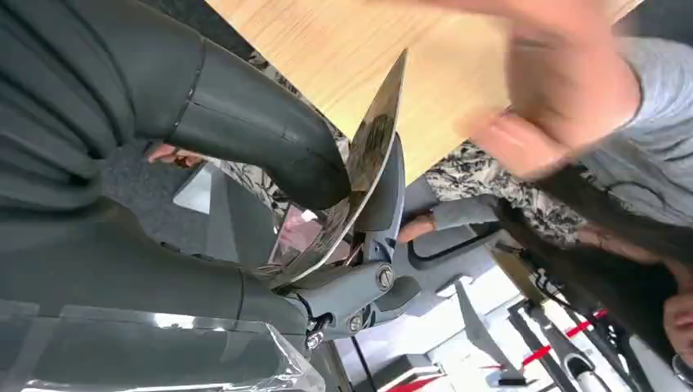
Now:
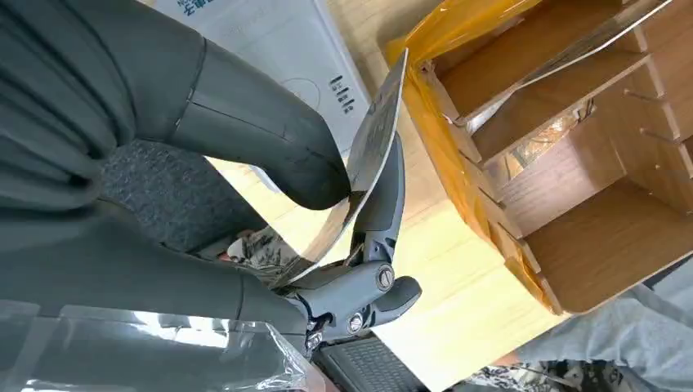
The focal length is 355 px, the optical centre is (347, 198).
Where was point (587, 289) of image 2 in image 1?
out of view
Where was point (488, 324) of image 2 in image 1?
[442, 100]
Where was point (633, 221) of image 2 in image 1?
out of view
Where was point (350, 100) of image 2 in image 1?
out of view
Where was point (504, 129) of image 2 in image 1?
out of view
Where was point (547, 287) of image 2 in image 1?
out of view
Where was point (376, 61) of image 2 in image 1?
out of view
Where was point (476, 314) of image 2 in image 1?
[428, 86]
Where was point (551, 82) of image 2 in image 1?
out of view
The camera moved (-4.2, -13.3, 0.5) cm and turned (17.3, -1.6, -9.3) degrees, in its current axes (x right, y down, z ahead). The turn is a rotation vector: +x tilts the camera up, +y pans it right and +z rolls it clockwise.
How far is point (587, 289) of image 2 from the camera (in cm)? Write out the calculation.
Match in image 1: out of view, so can't triangulate
Depth by eye ≈ 21.0 cm
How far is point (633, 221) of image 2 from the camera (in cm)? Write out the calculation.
Match in image 1: out of view, so can't triangulate
Depth by eye ≈ 22.1 cm
